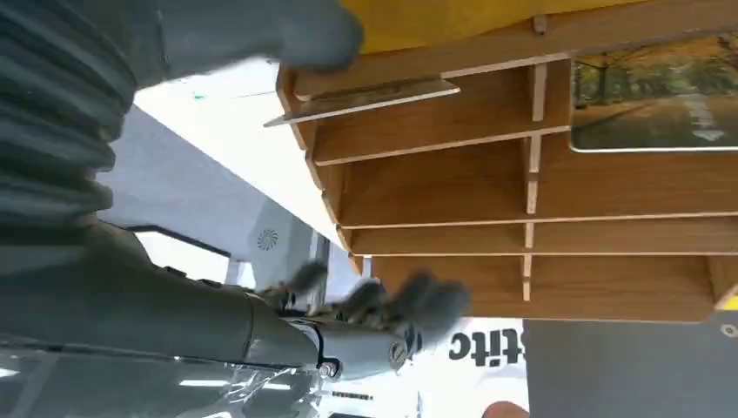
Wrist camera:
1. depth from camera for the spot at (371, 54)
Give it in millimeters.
154 mm from the camera.
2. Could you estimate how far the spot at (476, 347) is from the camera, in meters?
Estimated at 0.991 m.
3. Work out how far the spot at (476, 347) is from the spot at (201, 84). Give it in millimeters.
963 mm
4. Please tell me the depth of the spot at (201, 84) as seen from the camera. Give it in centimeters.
The camera is 21.9 cm from the spot at (201, 84).
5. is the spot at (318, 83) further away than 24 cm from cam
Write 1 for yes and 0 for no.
0
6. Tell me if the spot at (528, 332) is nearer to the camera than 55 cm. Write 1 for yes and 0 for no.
1
